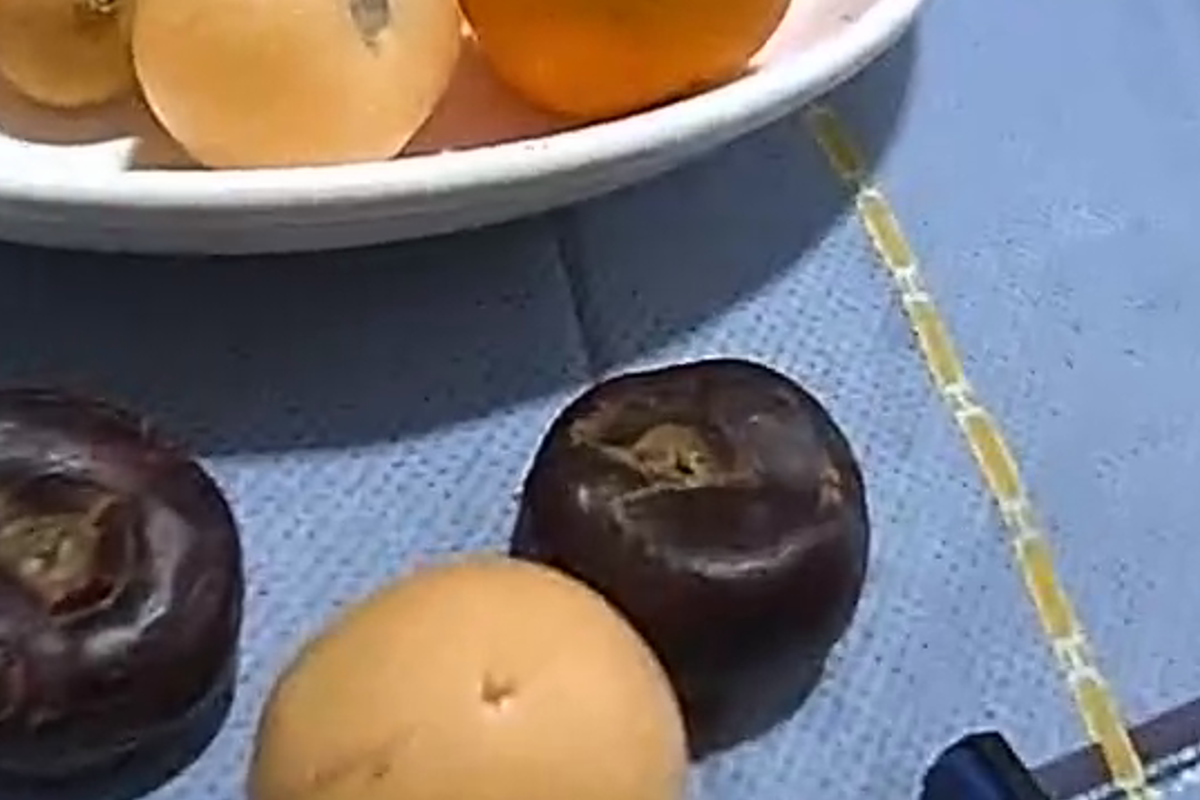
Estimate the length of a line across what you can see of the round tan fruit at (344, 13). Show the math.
Actual span ≈ 4.0 cm
Opposite edges: (137, 13), (459, 13)
Apparent span = 459 - 137 = 322 px
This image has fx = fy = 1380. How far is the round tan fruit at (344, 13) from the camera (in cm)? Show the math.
Depth = focal length * actual span / apparent span = 1380 * 4.0 / 322 = 17.1 cm
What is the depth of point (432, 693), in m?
0.11
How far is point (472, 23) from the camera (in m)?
0.17
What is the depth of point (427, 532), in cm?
16.3
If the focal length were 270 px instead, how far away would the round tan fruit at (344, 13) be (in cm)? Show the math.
Depth = focal length * actual span / apparent span = 270 * 4.0 / 322 = 3.4 cm
